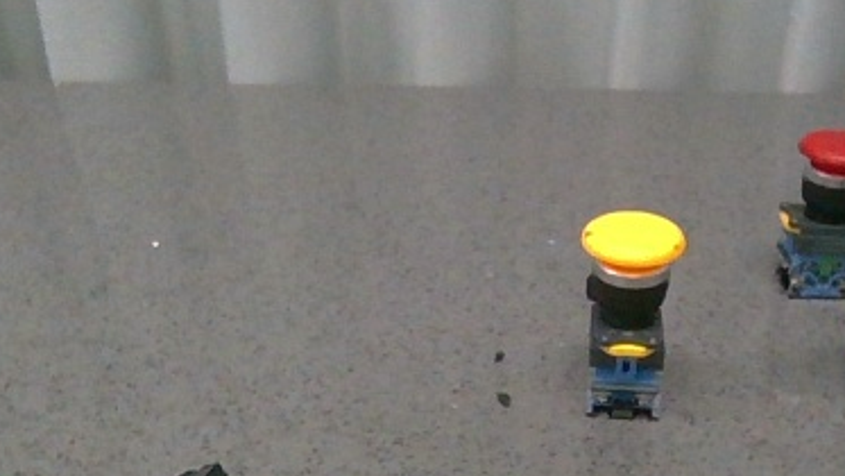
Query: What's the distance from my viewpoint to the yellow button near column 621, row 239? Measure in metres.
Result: Estimated at 0.33 metres.
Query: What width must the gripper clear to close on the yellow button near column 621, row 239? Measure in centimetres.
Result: Looks like 4 centimetres.
